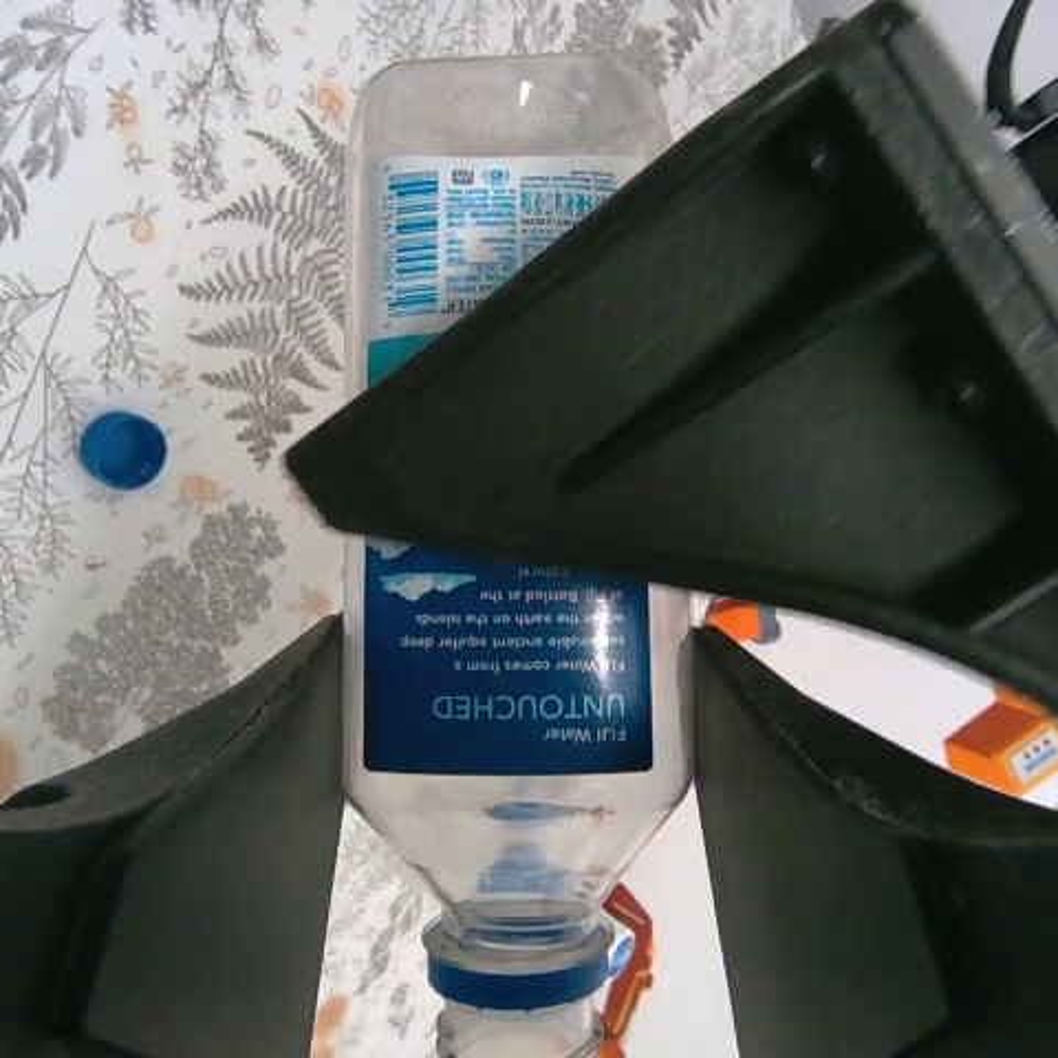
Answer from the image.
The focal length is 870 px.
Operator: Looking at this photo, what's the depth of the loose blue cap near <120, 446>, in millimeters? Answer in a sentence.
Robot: In this image, the depth of the loose blue cap near <120, 446> is roughly 350 mm.
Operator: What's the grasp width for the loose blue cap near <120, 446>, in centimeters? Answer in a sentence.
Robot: The estimated width of the loose blue cap near <120, 446> is 3.5 cm.
